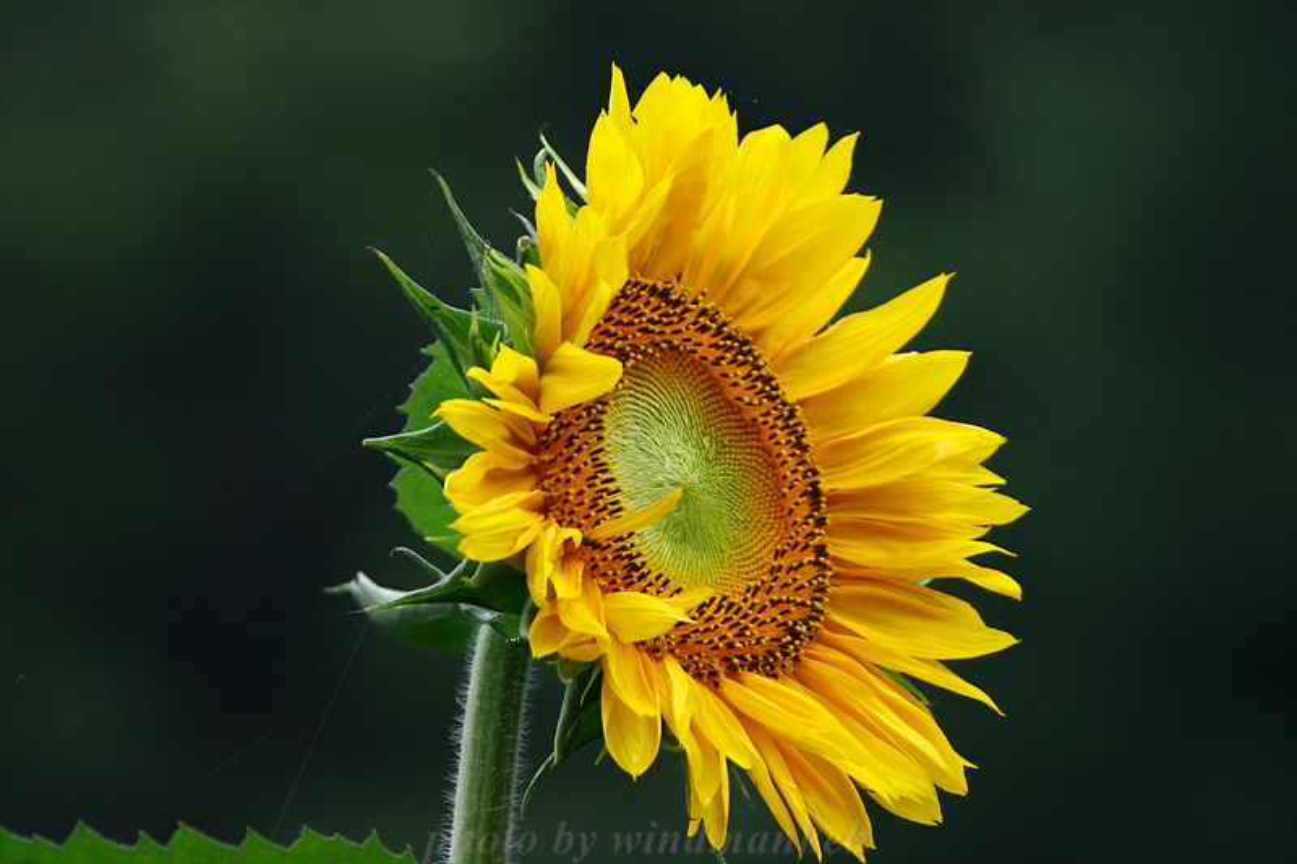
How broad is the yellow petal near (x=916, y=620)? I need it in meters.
0.017 meters
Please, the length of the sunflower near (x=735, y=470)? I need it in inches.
7.6 inches
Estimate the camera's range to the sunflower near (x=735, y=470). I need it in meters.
0.593 meters
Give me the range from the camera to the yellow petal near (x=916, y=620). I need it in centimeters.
57.1 centimeters
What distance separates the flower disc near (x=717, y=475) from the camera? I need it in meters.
0.591 meters
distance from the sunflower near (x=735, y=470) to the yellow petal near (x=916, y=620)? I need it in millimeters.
60 millimeters
